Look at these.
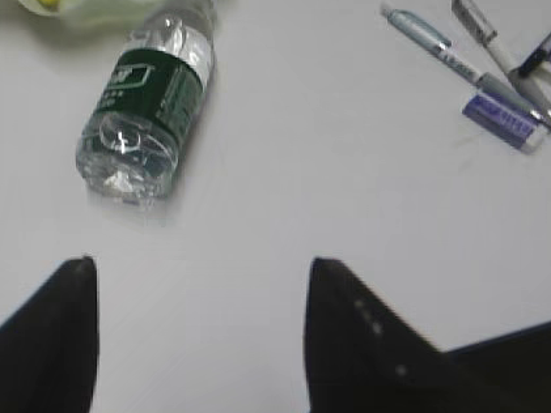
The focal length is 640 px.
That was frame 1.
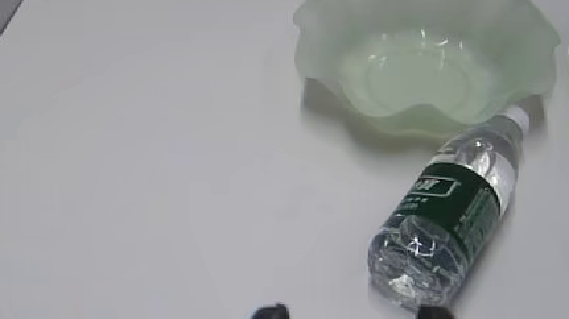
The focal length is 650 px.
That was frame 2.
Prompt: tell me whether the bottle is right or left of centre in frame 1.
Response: Left

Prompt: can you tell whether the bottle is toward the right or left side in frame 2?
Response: Right

